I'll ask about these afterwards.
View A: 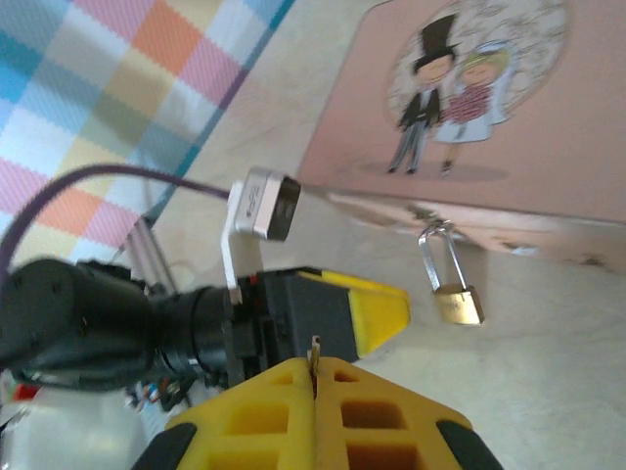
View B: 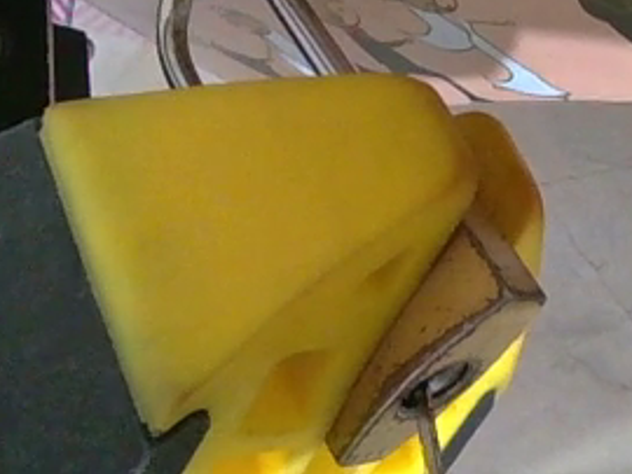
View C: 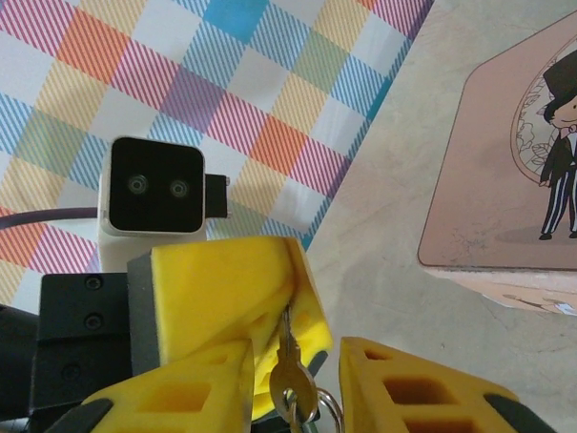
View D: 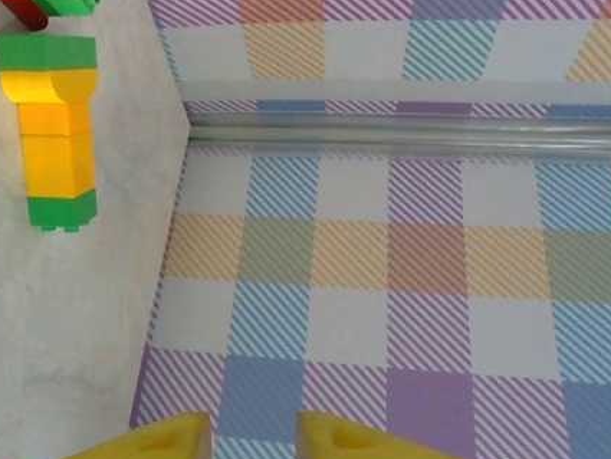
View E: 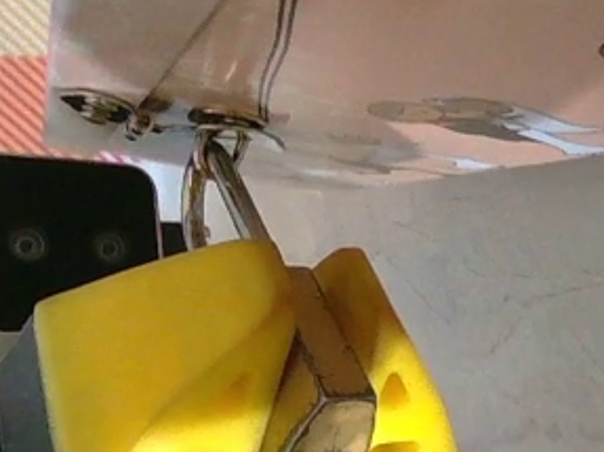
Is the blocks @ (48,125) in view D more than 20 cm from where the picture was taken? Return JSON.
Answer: {"answer": true}
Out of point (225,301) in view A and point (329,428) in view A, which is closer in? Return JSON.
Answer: {"answer": "point (329,428) in view A"}
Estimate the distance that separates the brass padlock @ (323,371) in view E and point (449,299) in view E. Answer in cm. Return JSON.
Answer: {"answer_cm": 17.8}
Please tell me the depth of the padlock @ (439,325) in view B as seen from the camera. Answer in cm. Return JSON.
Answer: {"answer_cm": 9.1}
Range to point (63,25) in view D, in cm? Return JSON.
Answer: {"answer_cm": 37.0}
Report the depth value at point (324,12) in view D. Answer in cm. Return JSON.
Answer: {"answer_cm": 58.5}
